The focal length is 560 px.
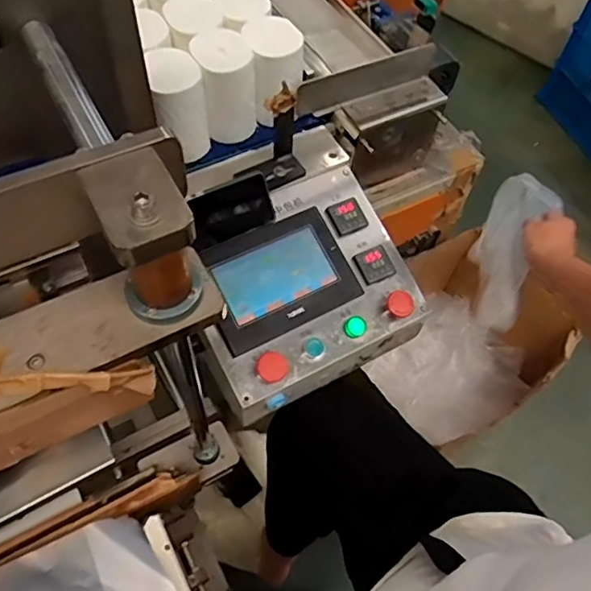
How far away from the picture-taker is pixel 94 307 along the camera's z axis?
1.292ft

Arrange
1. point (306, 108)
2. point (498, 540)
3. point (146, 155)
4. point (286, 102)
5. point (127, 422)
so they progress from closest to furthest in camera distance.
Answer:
1. point (146, 155)
2. point (498, 540)
3. point (286, 102)
4. point (306, 108)
5. point (127, 422)

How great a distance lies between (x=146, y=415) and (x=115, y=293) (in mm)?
760

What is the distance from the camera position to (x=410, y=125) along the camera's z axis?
93.2 cm

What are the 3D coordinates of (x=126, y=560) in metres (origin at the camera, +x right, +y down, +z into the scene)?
(-0.168, 0.265, 0.564)

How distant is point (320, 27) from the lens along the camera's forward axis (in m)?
1.033

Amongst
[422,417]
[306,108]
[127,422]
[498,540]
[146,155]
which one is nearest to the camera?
[146,155]

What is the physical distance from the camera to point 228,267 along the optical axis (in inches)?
30.43

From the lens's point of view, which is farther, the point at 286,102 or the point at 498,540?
the point at 286,102

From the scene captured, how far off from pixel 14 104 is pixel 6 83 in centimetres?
2.0

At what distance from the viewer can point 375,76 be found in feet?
2.970

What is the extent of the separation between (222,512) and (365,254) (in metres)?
0.698

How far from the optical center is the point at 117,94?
1.828ft

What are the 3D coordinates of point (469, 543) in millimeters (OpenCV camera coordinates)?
(150, 214, 485)

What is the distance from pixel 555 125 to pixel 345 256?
1.834 meters

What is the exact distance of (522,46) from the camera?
2.443 meters

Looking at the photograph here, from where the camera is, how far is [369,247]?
818mm

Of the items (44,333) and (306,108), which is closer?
(44,333)

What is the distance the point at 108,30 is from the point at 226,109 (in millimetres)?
319

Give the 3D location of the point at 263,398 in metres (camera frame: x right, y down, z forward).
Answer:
(-0.041, 0.136, 0.738)

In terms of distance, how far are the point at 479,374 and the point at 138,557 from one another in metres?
1.036

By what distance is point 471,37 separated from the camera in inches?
99.29
